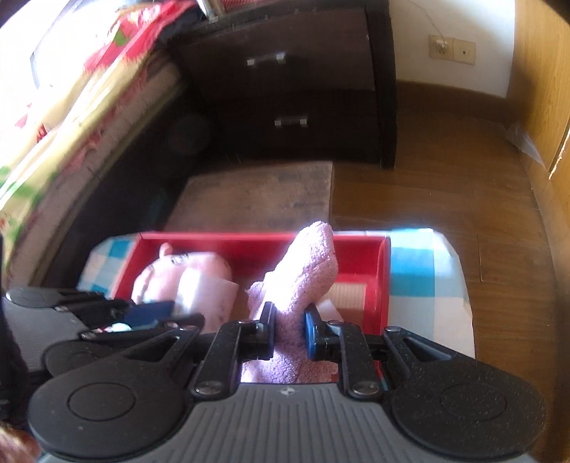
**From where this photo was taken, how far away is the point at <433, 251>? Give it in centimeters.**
25.1 centimeters.

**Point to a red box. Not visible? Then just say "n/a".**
<382, 278>

